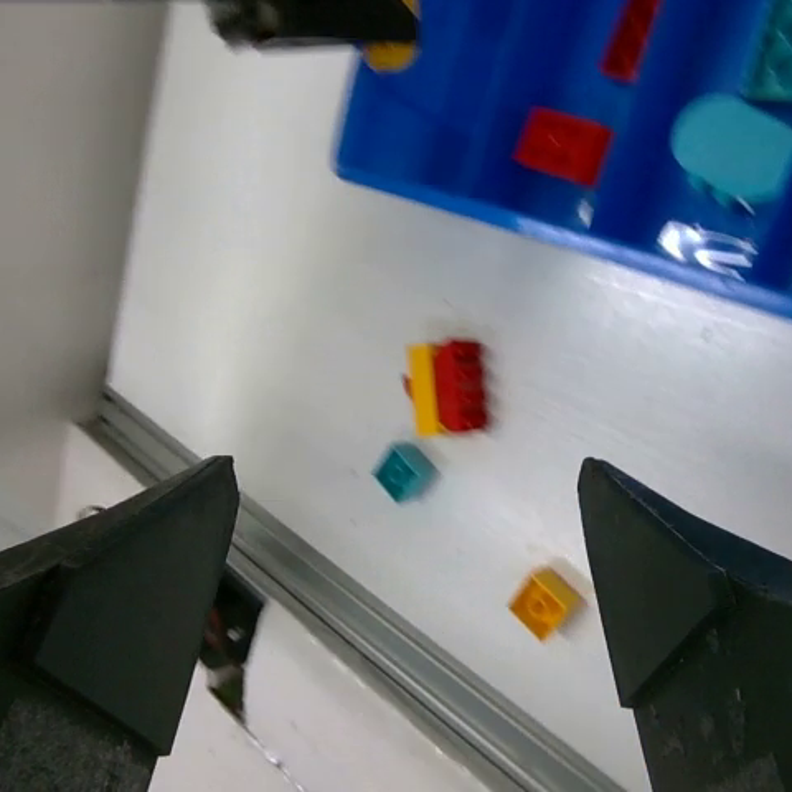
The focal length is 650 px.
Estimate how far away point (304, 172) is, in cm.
54.6
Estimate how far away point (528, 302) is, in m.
0.42
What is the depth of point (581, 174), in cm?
36.5
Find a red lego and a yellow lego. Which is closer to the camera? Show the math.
Red lego: pixel (560, 144), depth ≈ 36.7 cm
Yellow lego: pixel (545, 601), depth ≈ 40.3 cm
Comparison: 36.7 < 40.3
Closer to the camera: red lego
